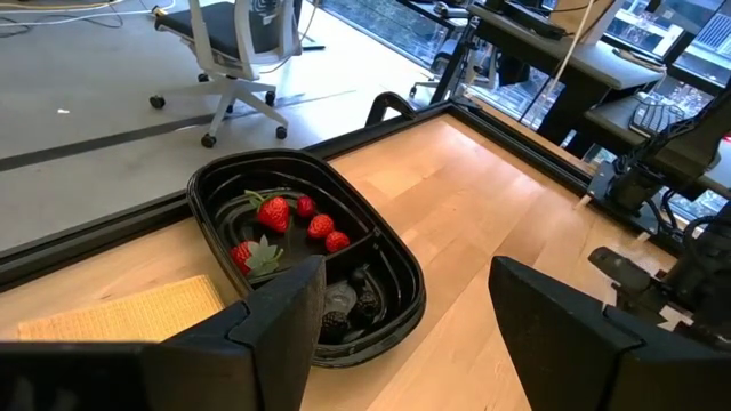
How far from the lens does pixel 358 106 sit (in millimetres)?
2622

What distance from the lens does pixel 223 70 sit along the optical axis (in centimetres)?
166.6

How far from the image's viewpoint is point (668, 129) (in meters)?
0.579

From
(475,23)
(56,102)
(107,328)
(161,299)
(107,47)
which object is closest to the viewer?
(107,328)

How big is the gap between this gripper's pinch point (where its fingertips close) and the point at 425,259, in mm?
318

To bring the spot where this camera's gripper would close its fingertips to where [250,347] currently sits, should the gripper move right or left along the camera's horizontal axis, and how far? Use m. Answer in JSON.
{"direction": "left", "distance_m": 0.030}

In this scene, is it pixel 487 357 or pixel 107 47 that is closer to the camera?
pixel 487 357

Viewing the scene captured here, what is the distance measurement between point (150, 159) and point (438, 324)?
1680mm

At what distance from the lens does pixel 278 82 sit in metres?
2.525

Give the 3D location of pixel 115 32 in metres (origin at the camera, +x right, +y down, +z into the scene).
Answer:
(-1.640, -1.148, 2.372)

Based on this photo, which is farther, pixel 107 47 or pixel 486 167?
pixel 107 47

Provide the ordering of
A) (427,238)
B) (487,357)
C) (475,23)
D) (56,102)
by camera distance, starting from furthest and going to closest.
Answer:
(56,102), (475,23), (427,238), (487,357)

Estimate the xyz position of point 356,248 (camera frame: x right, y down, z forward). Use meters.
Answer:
(-0.011, 0.036, 0.347)

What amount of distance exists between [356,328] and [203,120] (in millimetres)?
1960

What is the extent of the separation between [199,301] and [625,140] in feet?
3.166

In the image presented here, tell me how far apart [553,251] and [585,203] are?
20.0 centimetres

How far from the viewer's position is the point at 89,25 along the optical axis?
2.349 metres

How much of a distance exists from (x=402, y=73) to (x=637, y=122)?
2.861m

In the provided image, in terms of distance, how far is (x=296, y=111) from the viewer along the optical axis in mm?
2304

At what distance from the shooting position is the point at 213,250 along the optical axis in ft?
0.970

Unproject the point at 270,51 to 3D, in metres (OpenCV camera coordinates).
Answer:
(-0.475, -0.758, 1.770)

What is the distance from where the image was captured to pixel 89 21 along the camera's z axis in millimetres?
2391

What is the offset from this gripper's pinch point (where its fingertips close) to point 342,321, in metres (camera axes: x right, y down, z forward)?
(-0.033, 0.075, 0.201)

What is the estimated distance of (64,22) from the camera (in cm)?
228.0

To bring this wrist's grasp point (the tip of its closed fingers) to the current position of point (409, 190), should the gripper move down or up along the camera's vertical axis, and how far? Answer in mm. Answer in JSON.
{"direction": "up", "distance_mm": 46}

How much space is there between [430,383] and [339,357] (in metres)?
0.096

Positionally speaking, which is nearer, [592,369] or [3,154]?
[592,369]
